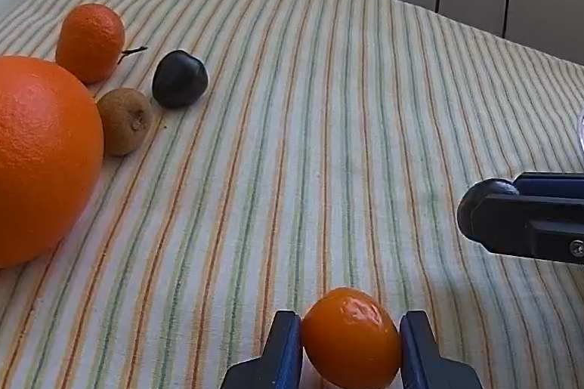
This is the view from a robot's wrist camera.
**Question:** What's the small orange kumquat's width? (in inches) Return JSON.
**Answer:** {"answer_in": 1}

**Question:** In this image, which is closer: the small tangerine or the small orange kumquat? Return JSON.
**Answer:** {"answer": "small orange kumquat"}

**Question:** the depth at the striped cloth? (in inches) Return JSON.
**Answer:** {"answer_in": 8}

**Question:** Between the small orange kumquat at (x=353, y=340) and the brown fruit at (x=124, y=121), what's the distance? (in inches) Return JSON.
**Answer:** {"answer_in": 5}

